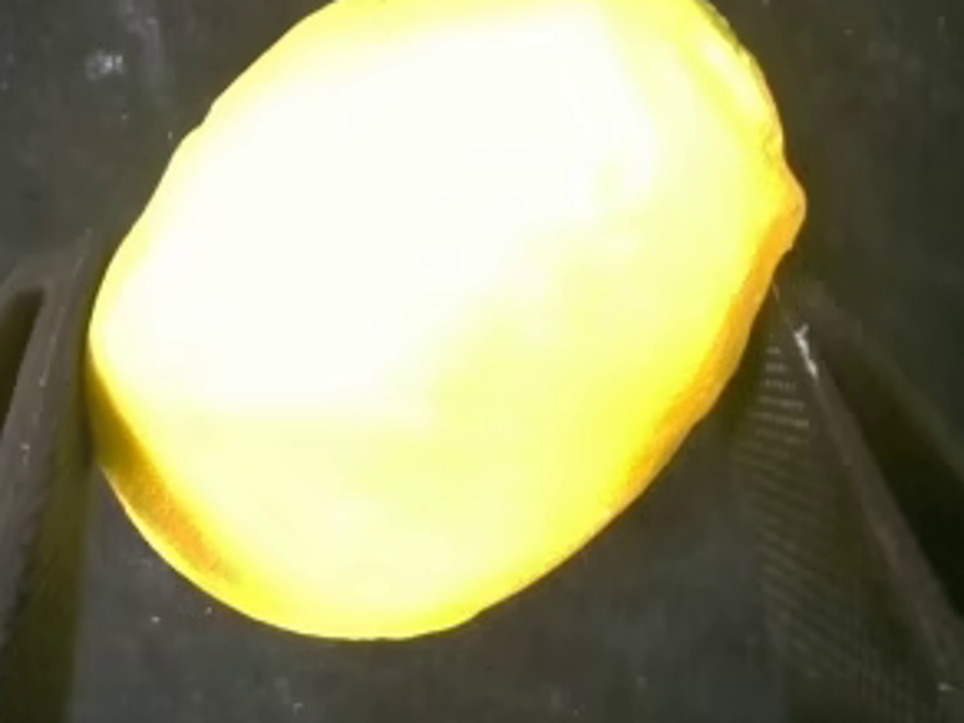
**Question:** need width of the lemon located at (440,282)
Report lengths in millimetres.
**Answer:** 76 mm

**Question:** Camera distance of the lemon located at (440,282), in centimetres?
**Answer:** 9.3 cm

